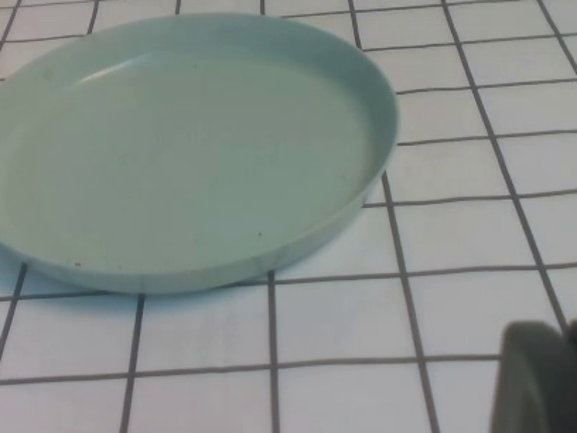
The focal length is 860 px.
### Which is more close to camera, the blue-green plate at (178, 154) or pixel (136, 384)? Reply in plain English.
Comparing how far the blue-green plate at (178, 154) and pixel (136, 384) are from the camera, the nearer is pixel (136, 384).

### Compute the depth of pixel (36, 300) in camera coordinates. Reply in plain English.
The distance from the camera to pixel (36, 300) is 32.0 cm.

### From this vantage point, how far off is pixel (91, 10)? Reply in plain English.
Pixel (91, 10) is at a depth of 50.8 cm.

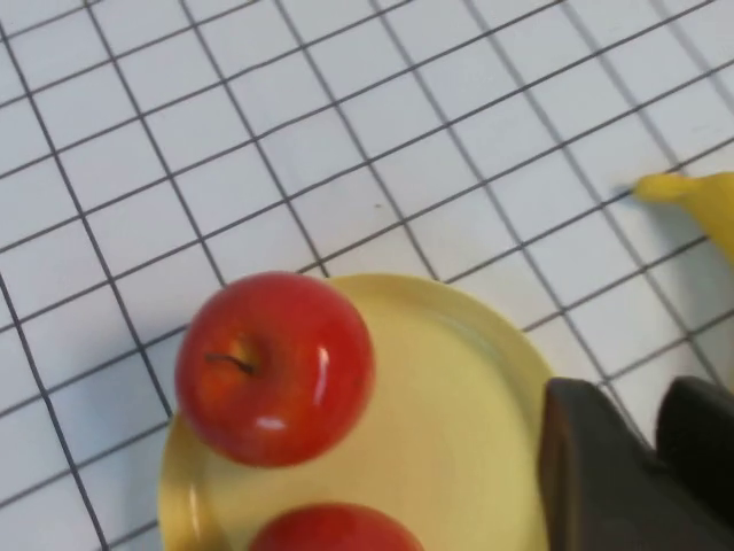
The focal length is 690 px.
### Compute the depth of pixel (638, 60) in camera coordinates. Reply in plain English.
The distance from the camera to pixel (638, 60) is 40.0 cm.

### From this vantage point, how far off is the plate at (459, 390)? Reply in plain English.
The plate at (459, 390) is at a depth of 34.3 cm.

